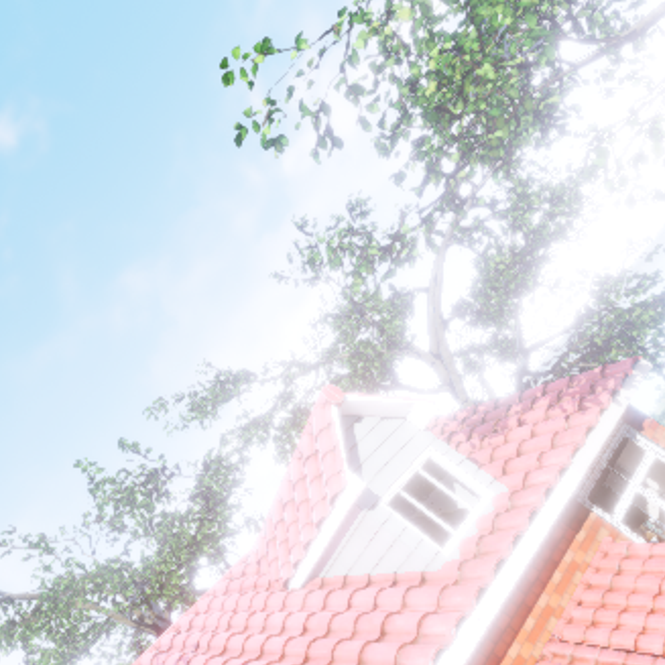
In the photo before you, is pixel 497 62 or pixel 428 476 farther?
pixel 428 476

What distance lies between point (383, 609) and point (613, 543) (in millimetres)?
3397

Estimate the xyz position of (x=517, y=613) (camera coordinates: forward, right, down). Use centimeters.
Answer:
(795, 227, 352)

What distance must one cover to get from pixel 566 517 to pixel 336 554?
3.24 m

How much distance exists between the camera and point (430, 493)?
30.5 ft

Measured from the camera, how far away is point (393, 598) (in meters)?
7.91

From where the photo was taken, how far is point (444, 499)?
33.0ft

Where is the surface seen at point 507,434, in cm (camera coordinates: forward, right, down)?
(1120, 284, 181)

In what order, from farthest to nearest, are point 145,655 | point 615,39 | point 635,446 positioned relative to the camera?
point 635,446
point 145,655
point 615,39

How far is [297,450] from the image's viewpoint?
32.6 ft

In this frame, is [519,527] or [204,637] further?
[204,637]

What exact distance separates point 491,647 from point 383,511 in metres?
2.06

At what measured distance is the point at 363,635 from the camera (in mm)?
7593

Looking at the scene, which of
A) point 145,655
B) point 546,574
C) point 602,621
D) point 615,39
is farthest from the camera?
point 145,655

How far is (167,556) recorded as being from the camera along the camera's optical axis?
17618 millimetres

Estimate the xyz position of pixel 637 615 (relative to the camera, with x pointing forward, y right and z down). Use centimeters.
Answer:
(768, 351, 335)

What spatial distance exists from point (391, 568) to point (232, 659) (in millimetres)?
2615

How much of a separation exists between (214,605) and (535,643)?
568cm

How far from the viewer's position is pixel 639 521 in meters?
12.2

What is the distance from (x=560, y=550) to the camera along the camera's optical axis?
8897 mm

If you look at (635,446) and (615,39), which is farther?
(635,446)

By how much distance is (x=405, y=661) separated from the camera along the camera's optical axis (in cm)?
661

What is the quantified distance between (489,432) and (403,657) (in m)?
5.83
